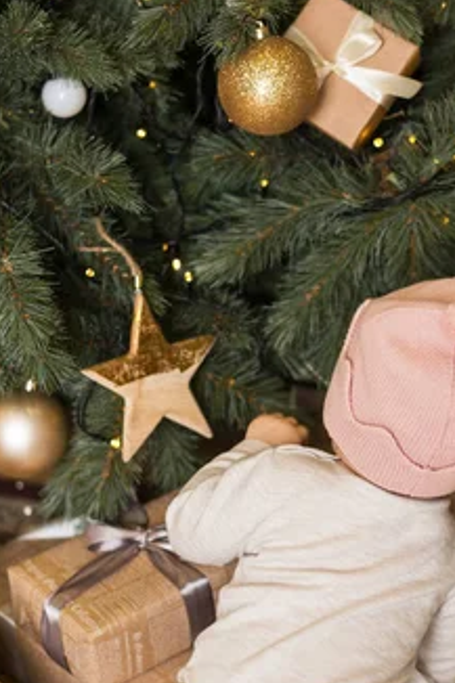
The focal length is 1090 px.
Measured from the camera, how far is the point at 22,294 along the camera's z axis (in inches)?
54.1

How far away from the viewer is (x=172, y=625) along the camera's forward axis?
1.46 metres

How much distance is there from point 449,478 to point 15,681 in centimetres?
81

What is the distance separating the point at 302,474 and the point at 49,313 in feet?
1.26

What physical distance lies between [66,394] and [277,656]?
0.59m

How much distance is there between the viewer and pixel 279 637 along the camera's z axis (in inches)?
48.2

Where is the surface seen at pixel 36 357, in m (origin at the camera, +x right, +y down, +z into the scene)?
(-0.24, 0.02, 1.40)

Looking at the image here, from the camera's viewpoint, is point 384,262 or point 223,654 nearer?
point 223,654

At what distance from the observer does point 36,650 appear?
156 centimetres

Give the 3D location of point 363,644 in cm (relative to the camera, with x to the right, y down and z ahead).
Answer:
(16, 35, 123)

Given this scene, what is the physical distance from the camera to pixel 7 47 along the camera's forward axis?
1.40 m

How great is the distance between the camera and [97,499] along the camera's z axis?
1573 mm

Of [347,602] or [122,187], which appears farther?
[122,187]

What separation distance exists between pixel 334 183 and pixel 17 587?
2.35ft

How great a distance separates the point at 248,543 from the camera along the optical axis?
132 cm

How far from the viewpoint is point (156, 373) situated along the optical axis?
1517mm

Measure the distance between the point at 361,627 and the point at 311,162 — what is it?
0.68 meters

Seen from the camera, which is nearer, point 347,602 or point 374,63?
point 347,602

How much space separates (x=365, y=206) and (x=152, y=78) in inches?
13.9

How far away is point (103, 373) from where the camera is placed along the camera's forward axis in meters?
1.46

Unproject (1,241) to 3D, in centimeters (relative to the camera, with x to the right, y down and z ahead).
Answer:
(-29, -12, 141)
